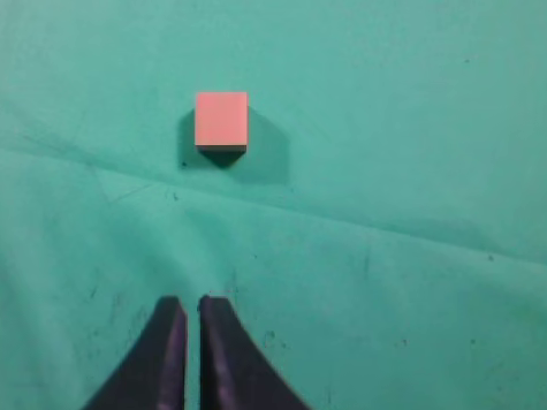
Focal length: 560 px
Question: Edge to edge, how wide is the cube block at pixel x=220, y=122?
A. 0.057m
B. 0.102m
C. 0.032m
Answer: C

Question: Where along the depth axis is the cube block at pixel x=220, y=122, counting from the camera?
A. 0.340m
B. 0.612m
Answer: A

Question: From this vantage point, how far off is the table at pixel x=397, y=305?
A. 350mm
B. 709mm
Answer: A

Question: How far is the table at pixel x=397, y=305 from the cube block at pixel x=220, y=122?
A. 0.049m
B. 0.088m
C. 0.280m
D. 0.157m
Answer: D

